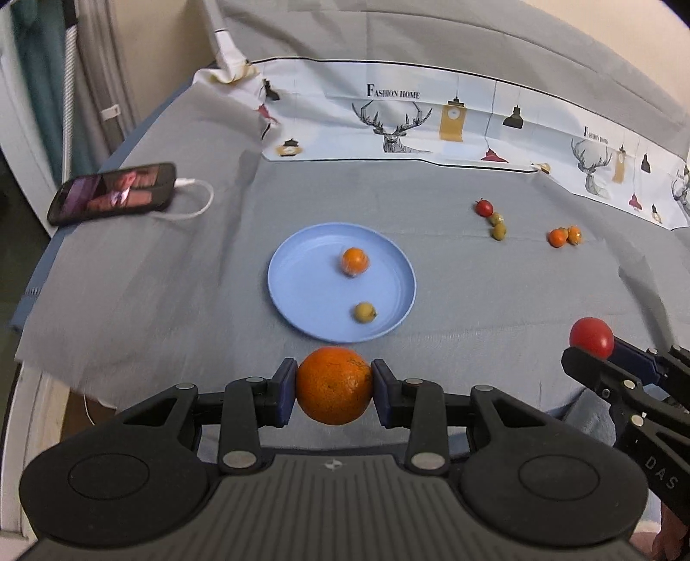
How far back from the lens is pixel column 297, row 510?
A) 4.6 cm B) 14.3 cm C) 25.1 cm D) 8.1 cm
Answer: A
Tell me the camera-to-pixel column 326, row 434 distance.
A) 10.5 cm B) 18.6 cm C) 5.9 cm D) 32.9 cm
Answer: D
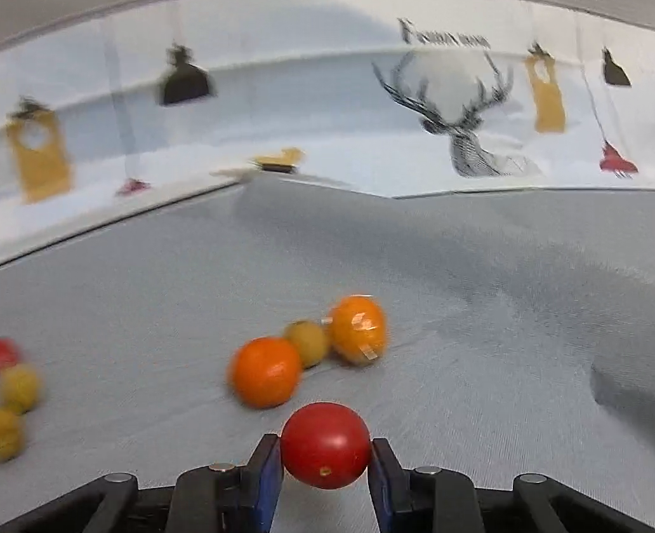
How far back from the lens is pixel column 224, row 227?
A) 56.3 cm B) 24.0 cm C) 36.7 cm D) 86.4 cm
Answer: C
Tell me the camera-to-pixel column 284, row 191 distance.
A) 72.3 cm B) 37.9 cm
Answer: B
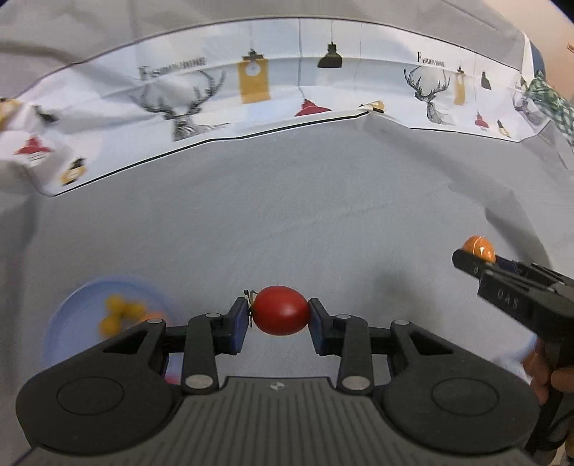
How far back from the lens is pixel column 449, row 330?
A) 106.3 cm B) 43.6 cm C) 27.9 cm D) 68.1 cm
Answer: C
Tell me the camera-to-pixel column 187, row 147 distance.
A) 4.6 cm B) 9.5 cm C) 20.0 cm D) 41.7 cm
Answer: D
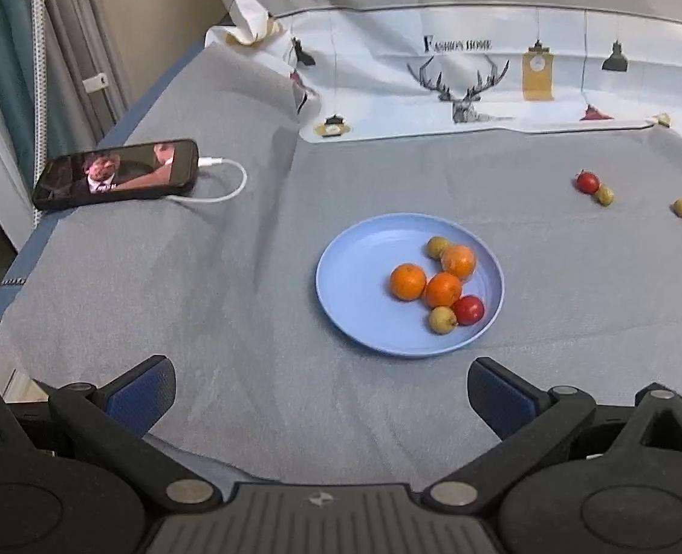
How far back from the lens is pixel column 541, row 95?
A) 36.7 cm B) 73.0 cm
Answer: B
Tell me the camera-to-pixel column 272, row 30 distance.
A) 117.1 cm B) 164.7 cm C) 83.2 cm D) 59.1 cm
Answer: D
